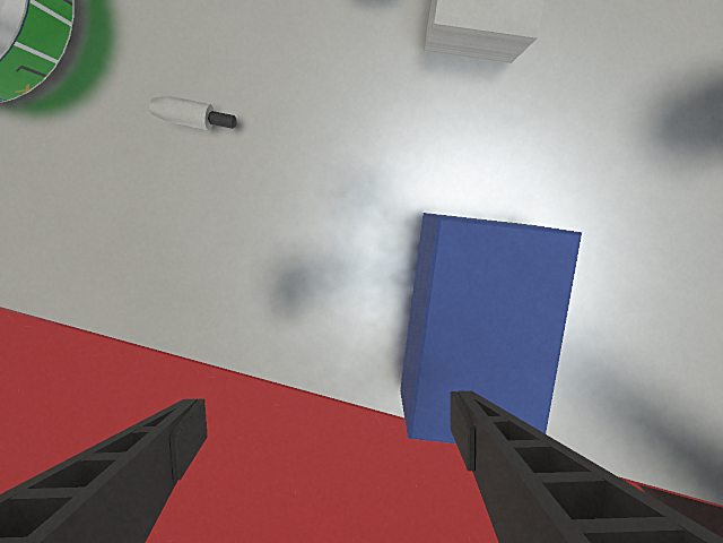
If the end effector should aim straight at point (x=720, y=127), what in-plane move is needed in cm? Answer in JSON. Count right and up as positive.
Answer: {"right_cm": 16.4, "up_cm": 9.6}
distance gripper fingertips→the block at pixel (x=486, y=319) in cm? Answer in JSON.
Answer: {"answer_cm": 6.4}
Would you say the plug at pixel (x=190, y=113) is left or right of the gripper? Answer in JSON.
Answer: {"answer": "left"}
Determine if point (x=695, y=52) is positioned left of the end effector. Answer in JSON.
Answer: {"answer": false}
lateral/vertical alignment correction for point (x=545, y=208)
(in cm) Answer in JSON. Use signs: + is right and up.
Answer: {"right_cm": 9.2, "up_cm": 6.2}
